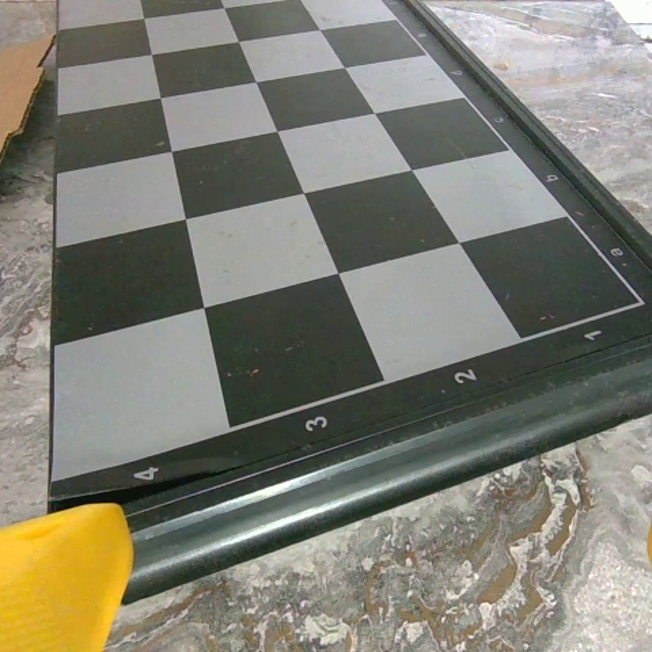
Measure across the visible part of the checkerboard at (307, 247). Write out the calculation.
Actual span ≈ 18.0 cm
Edge pixels: (56, 247), (628, 247)
Span in pixels = 628 - 56 = 572 px
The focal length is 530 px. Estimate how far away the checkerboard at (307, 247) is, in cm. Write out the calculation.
Depth = focal length * actual span / span in pixels = 530 * 18.0 / 572 = 16.7 cm
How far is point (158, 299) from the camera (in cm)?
15.2
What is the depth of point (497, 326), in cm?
14.8
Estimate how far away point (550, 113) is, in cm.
28.9
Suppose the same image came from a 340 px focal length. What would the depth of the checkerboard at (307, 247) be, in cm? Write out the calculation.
Depth = focal length * actual span / span in pixels = 340 * 18.0 / 572 = 10.7 cm
